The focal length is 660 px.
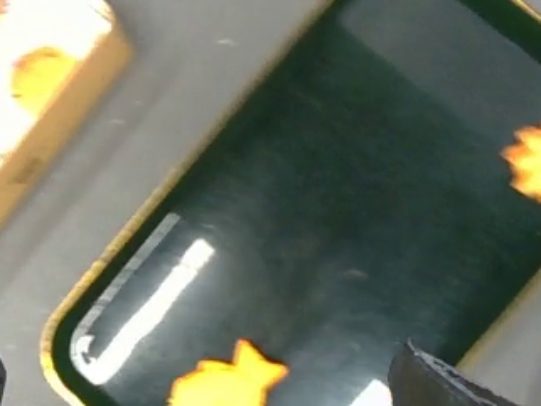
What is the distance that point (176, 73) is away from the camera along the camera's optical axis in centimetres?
38.9

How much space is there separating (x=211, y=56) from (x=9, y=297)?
0.18m

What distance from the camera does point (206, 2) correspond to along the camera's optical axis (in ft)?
1.29

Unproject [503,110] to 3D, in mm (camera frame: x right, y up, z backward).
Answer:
(126, 49, -379)

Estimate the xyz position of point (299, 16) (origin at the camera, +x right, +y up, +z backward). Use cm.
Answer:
(1.5, 10.6, -39.2)

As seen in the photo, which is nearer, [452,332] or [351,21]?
[452,332]

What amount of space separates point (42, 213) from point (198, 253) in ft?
0.32

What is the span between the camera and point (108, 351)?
1.199 ft

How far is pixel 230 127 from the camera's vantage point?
0.38 meters

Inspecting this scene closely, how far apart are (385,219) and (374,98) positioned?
0.223ft

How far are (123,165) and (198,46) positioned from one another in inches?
3.20

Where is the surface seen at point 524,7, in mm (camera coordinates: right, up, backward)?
(131, 101, -367)

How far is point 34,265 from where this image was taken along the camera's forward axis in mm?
377

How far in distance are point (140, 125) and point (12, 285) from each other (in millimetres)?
121

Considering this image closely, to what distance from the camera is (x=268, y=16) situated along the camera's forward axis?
15.44 inches

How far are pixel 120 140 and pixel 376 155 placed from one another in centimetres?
14.6

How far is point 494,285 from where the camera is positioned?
1.198ft

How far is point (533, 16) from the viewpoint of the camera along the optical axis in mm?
367

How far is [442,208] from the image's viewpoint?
0.37 m
